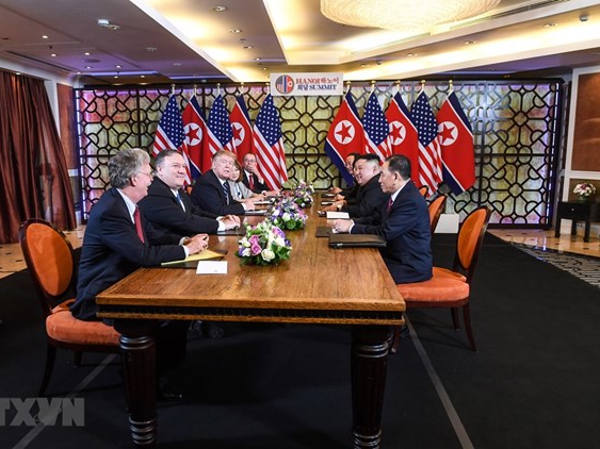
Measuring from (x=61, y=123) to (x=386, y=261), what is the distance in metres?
6.62

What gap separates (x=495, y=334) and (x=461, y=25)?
4230 millimetres

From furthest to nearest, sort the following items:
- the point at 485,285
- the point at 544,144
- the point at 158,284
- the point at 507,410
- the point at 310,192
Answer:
the point at 544,144 → the point at 310,192 → the point at 485,285 → the point at 507,410 → the point at 158,284

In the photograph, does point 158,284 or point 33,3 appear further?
point 33,3

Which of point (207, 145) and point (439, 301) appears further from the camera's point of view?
point (207, 145)

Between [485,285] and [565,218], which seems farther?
[565,218]

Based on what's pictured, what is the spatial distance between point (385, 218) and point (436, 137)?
4727mm

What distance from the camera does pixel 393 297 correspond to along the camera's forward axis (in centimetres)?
176

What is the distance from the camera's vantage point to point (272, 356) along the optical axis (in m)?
3.01

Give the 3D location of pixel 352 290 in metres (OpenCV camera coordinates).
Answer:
(0.19, 0.25, 1.84)

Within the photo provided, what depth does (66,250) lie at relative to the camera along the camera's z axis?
8.68 feet

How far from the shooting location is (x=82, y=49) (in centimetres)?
575

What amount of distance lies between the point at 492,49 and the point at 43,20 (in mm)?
5967

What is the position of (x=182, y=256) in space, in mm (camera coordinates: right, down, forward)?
(-564, 156, 2345)

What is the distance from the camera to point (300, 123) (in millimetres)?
8136

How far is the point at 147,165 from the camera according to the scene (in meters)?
2.34

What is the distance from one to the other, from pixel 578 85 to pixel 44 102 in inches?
313

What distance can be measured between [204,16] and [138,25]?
80 cm

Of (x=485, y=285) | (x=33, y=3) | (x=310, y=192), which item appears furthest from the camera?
(x=310, y=192)

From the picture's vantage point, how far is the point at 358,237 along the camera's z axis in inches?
112

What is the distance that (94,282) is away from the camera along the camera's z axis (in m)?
2.25

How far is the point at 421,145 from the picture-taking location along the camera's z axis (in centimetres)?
771

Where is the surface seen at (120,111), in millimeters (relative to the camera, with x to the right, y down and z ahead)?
(-3001, -1901, 8147)
